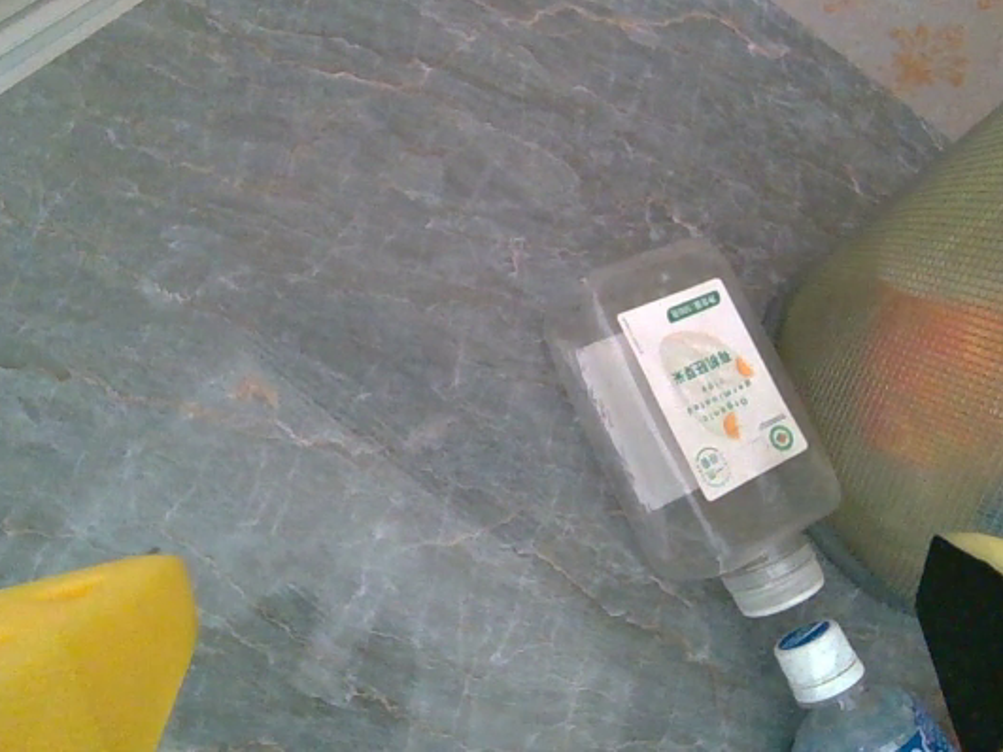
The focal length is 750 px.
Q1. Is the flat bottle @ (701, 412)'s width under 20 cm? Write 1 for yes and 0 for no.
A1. 1

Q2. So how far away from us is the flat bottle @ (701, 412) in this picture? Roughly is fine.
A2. It's about 32 cm away.

